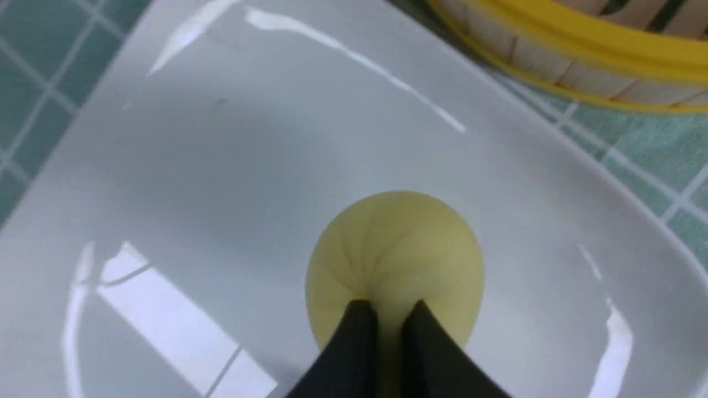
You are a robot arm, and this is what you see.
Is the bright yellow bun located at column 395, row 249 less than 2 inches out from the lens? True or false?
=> false
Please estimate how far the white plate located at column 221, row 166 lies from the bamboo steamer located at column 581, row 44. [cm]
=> Roughly 15.7 centimetres in a straight line.
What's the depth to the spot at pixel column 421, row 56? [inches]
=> The spot at pixel column 421, row 56 sits about 7.6 inches away.
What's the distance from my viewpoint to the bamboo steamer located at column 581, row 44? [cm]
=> The depth is 13.3 centimetres.
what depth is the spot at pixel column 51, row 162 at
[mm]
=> Looks like 237 millimetres.
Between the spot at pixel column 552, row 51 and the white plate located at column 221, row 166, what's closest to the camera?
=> Closer: the spot at pixel column 552, row 51
